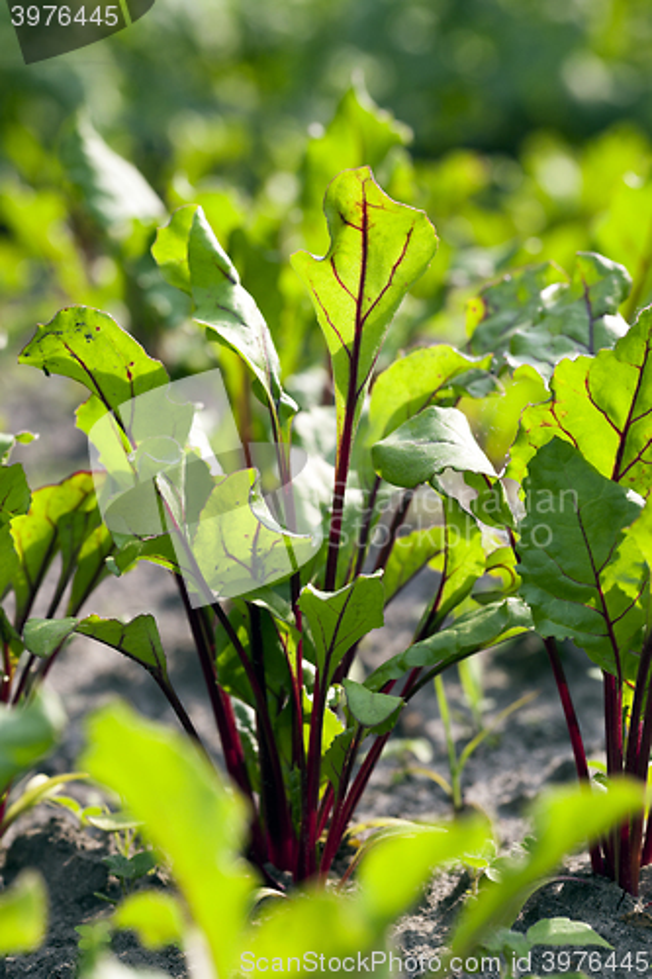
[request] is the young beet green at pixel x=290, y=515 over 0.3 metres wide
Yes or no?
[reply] no
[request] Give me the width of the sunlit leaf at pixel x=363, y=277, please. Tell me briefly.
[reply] Around 0.045 metres, I'd say.
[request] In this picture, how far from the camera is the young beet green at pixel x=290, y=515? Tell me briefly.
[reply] Roughly 0.478 metres.
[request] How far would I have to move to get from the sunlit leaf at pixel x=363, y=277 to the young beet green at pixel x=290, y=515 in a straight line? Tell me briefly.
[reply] Roughly 0.096 metres.
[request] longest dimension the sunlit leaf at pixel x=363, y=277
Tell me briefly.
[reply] Maybe 0.099 metres.
